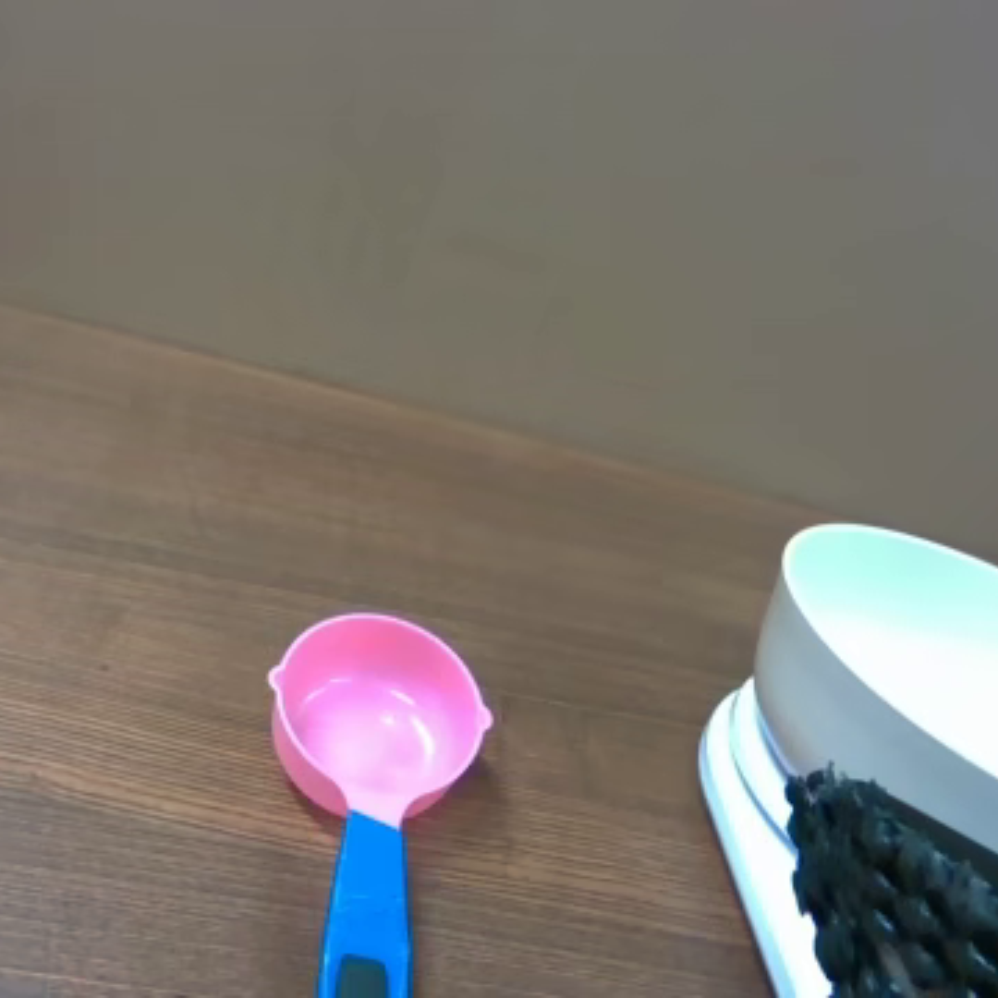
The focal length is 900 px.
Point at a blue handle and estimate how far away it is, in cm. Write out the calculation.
Position in the image: (370, 899)
Opposite edges: (331, 905), (406, 905)
Apparent size = 406 - 331 = 75 px
Real size ≈ 2.2 cm
Depth = focal length * real size / apparent size = 900 * 2.2 / 75 = 26.4 cm
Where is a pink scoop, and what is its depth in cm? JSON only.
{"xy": [381, 716], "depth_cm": 33.4}
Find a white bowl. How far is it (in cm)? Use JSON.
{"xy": [946, 683], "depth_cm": 38.2}
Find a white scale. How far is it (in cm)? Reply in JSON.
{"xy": [744, 772], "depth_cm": 33.5}
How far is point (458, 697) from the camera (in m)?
0.33
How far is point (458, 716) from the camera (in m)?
0.32
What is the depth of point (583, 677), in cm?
41.1
